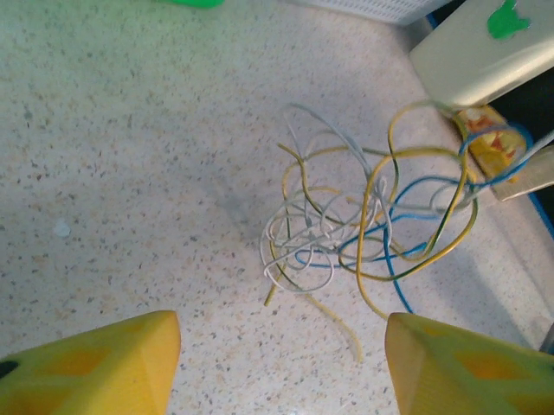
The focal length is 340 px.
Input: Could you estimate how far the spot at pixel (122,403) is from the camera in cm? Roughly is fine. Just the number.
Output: 6
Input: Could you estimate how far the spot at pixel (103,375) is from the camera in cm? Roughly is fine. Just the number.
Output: 6
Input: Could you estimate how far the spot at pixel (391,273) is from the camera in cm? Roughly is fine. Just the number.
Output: 30
